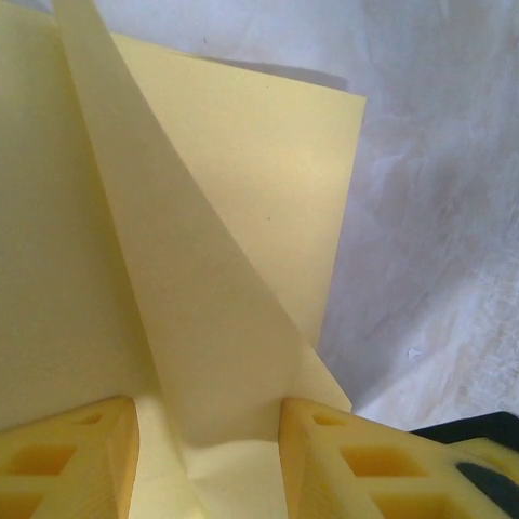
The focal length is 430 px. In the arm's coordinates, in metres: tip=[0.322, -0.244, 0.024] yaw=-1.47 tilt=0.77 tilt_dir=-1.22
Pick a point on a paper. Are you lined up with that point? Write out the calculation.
Paper: pixel (60, 341)
Spot straight below the gripper: (206, 418)
Error right in the picture ≈ -0.027 m
Error up in the picture ≈ 0.023 m
Picture right, in the arm's axes = (cos(yaw), sin(yaw)) = (cos(-1.47), sin(-1.47)) = (0.101, -0.995)
Picture up, in the arm's axes = (-sin(yaw), cos(yaw)) = (0.995, 0.101)
Move = error right * picture right + error up * picture up = -0.027 * (0.101, -0.995) + 0.023 * (0.995, 0.101) = (0.020, 0.029) m
Goal = tip + move = (0.322, -0.244) + (0.020, 0.029) = (0.342, -0.215) m
Length of the move = sqrt(0.020^2 + 0.029^2) = 0.035 m
Lined up (within 0.02 m)? 0.035 >= 0.02, so no
